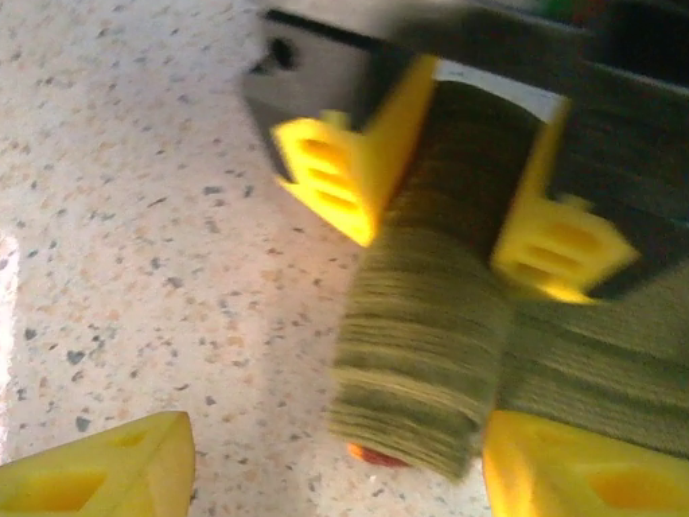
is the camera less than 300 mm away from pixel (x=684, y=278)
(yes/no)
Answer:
yes
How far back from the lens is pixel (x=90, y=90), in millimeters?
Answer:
about 155 mm
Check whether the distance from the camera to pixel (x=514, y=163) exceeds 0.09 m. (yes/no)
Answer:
yes
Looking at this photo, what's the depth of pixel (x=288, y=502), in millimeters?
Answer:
about 134 mm
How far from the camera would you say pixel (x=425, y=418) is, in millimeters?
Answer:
about 114 mm
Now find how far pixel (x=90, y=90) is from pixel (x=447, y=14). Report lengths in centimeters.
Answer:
about 12.9 cm
